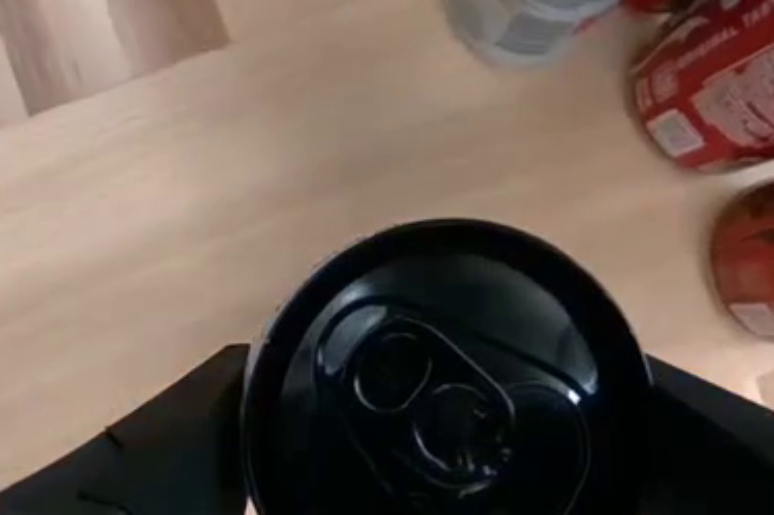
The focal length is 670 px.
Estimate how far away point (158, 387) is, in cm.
23.1
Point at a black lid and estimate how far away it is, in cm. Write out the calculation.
Position in the image: (450, 381)
Endpoints: (243, 425), (640, 425)
Size in the image = 640 − 243 = 397 px
True size ≈ 5.4 cm
Distance from the camera = focal length × true size / size in the image = 670 × 5.4 / 397 = 9.1 cm
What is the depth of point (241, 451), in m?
0.088
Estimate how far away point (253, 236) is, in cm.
24.0
